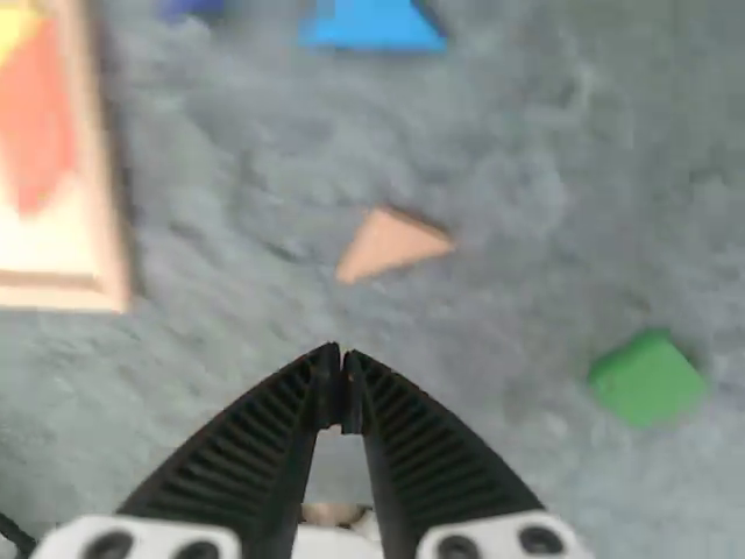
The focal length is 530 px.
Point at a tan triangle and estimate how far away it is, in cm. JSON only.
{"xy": [390, 245], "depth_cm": 19.6}
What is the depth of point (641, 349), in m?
0.21
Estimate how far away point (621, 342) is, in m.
0.22
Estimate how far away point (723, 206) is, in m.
0.19
